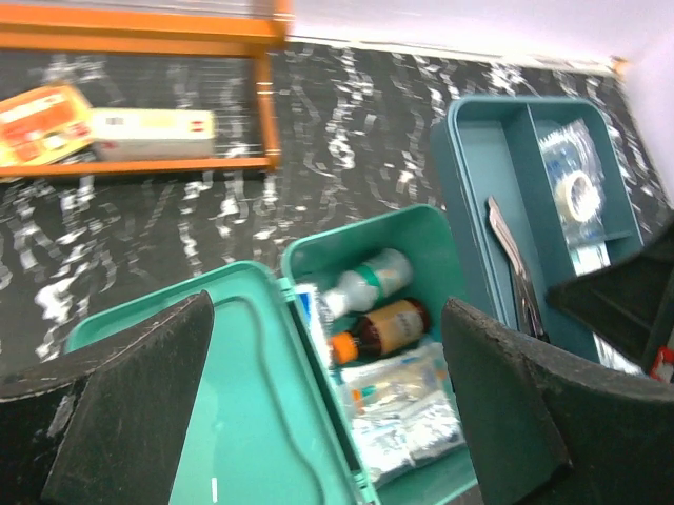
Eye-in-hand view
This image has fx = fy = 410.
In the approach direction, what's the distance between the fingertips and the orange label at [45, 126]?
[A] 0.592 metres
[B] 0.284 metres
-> [B]
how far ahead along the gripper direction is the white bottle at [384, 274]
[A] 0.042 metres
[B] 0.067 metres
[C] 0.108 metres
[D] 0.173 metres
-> [D]
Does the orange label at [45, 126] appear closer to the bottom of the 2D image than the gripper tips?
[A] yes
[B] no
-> [B]
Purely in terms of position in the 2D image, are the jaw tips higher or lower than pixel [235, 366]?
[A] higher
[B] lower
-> [A]
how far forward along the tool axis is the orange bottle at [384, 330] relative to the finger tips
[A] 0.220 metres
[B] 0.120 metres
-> [B]
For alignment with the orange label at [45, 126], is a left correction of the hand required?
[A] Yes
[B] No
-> [A]
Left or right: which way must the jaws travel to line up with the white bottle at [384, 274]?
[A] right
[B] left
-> [A]
